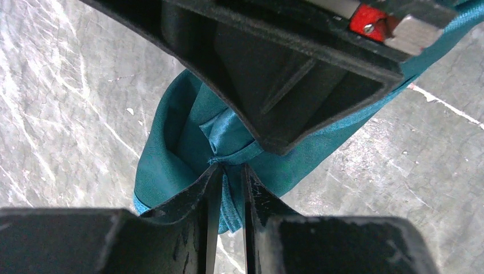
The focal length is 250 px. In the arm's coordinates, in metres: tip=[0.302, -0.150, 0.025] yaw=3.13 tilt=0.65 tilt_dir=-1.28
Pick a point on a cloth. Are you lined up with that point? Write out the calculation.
Cloth: at (200, 136)
Going straight down, the gripper lands at: (231, 167)
Offset right in the picture ≈ -0.017 m
Offset up in the picture ≈ 0.019 m
Picture right, in the arm's axes = (cos(yaw), sin(yaw)) = (cos(3.13), sin(3.13)) = (-1.000, 0.012)
Picture up, in the arm's axes = (-sin(yaw), cos(yaw)) = (-0.012, -1.000)
Move = offset right × picture right + offset up × picture up = -0.017 × (-1.000, 0.012) + 0.019 × (-0.012, -1.000) = (0.017, -0.019) m
Target = tip + move = (0.302, -0.150) + (0.017, -0.019) = (0.319, -0.169) m
Distance to move = √(0.017² + (-0.019)²) = 0.025 m
Lined up (within 0.02 m)? 0.025 ≥ 0.02, so no
